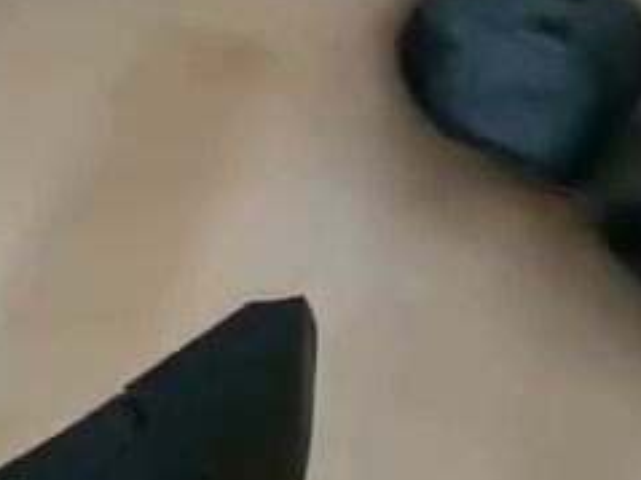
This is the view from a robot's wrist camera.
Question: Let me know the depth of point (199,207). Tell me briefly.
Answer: The camera is separated from point (199,207) by 0.259 meters.

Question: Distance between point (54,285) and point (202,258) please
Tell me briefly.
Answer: Measured in 3D, the distance from point (54,285) to point (202,258) is 0.040 meters.

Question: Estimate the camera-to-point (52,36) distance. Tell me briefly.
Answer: Along the camera's viewing axis, point (52,36) is 0.297 meters out.

